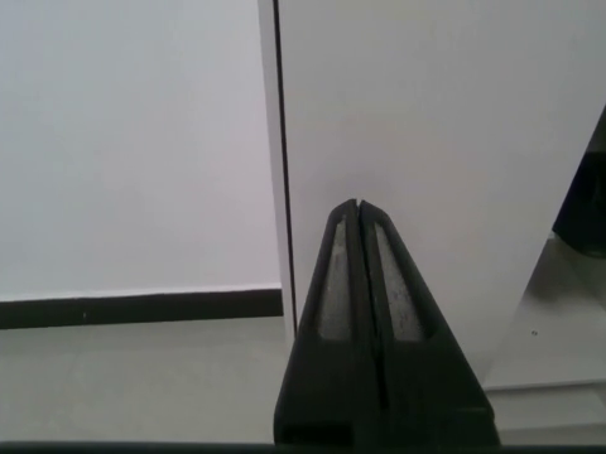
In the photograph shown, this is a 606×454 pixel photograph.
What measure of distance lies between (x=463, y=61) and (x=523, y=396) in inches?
22.04

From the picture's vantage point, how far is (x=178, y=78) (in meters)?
0.52

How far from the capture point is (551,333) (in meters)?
0.57

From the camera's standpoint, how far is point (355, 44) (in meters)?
0.25

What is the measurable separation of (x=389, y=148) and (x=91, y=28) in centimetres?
40.1

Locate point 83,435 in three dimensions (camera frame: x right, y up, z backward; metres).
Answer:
(-0.314, -0.300, -0.608)

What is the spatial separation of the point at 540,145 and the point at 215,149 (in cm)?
41.2

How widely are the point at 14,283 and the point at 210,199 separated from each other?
1.246ft

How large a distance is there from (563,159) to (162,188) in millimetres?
507

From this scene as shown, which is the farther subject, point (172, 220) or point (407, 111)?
point (172, 220)

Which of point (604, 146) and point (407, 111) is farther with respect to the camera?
point (604, 146)

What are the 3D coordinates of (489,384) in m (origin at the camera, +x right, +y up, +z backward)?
(0.237, -0.200, -0.513)

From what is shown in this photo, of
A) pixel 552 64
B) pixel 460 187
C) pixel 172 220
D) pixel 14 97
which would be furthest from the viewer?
pixel 172 220

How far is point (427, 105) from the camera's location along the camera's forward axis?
273mm

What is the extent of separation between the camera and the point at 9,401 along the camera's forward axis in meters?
0.67

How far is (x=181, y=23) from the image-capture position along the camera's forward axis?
486 millimetres

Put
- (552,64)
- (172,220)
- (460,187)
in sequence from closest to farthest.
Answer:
1. (552,64)
2. (460,187)
3. (172,220)

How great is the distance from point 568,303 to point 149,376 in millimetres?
673

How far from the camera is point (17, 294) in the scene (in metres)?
0.73

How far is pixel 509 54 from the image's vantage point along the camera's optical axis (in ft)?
0.84

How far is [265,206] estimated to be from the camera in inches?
24.99

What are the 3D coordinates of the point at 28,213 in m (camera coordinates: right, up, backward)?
(-0.407, 0.020, -0.637)
